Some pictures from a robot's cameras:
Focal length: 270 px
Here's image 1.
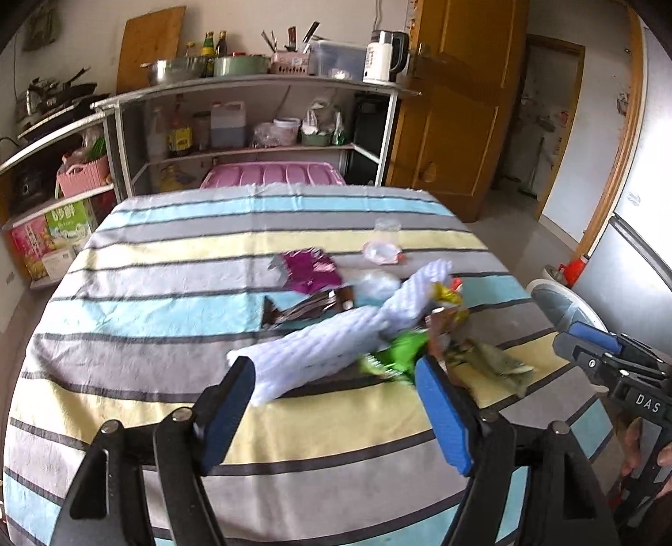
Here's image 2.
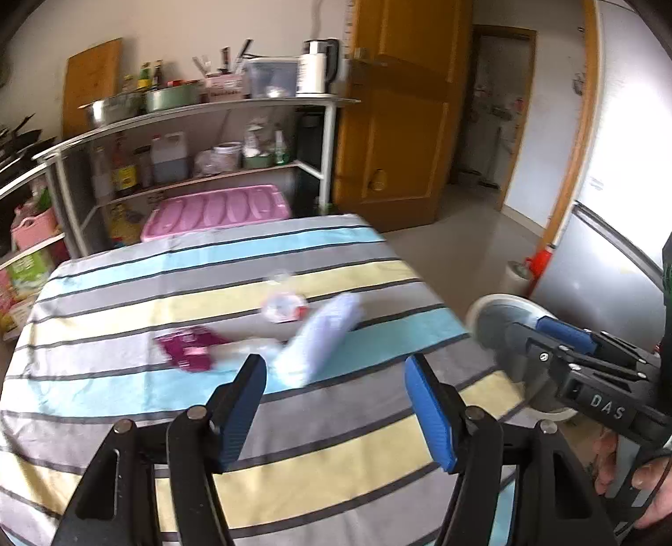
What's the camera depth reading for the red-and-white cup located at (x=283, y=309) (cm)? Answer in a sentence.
That's 28.3 cm.
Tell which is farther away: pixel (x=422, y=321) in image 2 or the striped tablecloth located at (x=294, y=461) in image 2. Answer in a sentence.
That would be pixel (x=422, y=321) in image 2.
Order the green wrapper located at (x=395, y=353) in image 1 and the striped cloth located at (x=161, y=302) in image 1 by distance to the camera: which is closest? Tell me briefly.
The green wrapper.
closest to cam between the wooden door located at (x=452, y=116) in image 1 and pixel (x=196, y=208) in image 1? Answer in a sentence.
It's pixel (x=196, y=208) in image 1.
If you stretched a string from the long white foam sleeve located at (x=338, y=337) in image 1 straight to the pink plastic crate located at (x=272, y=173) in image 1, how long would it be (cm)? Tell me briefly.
97.1 cm
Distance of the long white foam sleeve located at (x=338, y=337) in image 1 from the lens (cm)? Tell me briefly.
Roughly 17.5 cm from the viewpoint.
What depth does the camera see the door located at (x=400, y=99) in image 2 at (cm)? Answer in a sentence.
The depth is 109.0 cm.
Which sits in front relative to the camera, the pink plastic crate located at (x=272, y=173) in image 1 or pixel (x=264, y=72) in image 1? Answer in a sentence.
That would be pixel (x=264, y=72) in image 1.
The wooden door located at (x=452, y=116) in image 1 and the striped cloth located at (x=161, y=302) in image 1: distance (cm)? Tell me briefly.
Approximately 143.0 cm.
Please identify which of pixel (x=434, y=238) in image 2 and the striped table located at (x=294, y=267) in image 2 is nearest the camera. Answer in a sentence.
The striped table located at (x=294, y=267) in image 2 is the nearer one.
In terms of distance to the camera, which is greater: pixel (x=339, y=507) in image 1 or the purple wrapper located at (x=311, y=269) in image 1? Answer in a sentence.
The purple wrapper located at (x=311, y=269) in image 1 is deeper.
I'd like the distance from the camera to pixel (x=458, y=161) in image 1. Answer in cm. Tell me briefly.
Close to 130.8 cm.
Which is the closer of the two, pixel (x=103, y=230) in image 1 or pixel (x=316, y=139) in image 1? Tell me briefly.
Pixel (x=103, y=230) in image 1.
